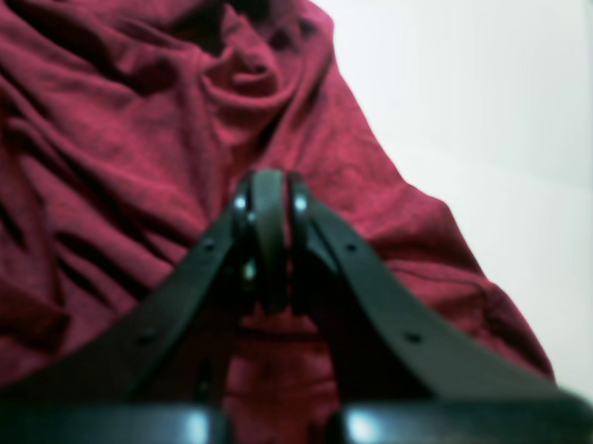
Question: How big is the depth gap between the point at (74, 91) and the point at (361, 414)? Tell me briefly.
Answer: It's 3.5 inches farther away.

Question: Report the depth value at the point at (254, 261). Tell me briefly.
Answer: Close to 3.8 inches.

Question: From the camera, how far is the point at (89, 77)? Tell me briefly.
Answer: About 5.1 inches.

Question: From this vantage point, how far off is the point at (279, 377)? Tell me briefly.
Answer: Roughly 5.0 inches from the viewpoint.

Question: What's the camera's distance to the point at (44, 181)? Tell me briefly.
Answer: 4.6 inches, roughly.

Question: Tell me the distance from the viewpoint to the point at (288, 398). Tell me briefly.
Answer: 5.0 inches from the camera.

